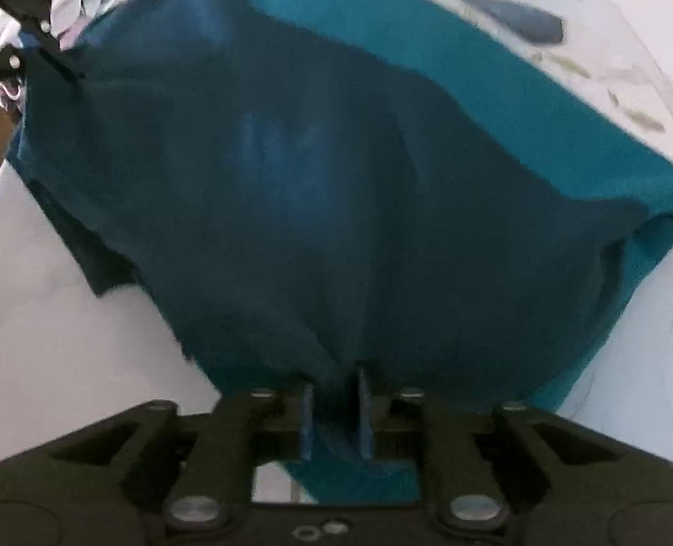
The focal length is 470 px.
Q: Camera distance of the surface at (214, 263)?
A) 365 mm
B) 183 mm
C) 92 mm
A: B)
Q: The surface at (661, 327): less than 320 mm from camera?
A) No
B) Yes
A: B)
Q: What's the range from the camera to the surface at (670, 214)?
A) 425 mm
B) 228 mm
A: B)
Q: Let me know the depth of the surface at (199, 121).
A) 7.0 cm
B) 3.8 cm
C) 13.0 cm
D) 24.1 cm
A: D)
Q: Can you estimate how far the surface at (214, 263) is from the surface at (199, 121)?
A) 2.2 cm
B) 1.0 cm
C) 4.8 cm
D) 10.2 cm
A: D)
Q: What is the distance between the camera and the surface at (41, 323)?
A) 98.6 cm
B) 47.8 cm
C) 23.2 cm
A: C)
